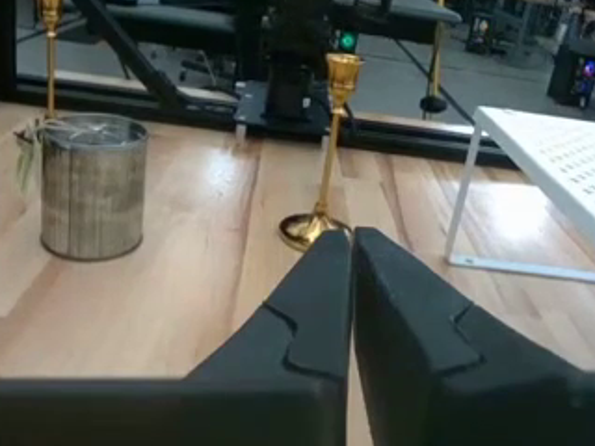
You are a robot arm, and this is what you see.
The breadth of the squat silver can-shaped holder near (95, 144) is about 3 in.
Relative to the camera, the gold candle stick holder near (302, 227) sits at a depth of 21 in.
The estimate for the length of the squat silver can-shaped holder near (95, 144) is 4 in.
